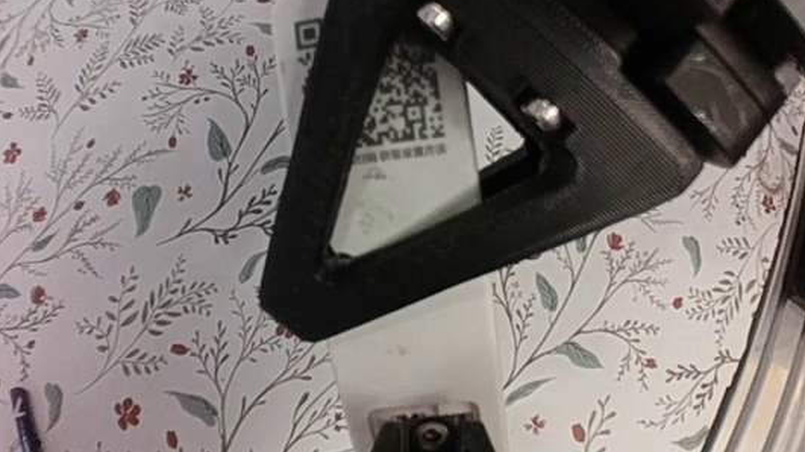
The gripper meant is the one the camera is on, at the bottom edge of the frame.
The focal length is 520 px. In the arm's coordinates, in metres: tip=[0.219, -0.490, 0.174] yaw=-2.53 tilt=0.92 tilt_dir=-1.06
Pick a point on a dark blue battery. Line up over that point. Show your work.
Dark blue battery: pixel (29, 436)
Going straight down, the gripper lands at: (432, 447)
Error right in the image ≈ -0.201 m
Error up in the image ≈ -0.029 m (measured in the arm's xy plane; from this camera angle, the point appears above the landing spot)
Image right, in the arm's axes = (cos(yaw), sin(yaw)) = (cos(-2.53), sin(-2.53)) = (-0.819, -0.574)
Image up, in the arm's axes = (-sin(yaw), cos(yaw)) = (0.574, -0.819)
Move = error right × image right + error up × image up = -0.201 × (-0.819, -0.574) + (-0.029) × (0.574, -0.819) = (0.148, 0.139) m
New position = tip + move = (0.219, -0.490) + (0.148, 0.139) = (0.367, -0.351) m
Length of the move = √(0.148² + 0.139²) = 0.203 m
Lined up already (within 0.02 m)? 0.203 ≥ 0.02, so no
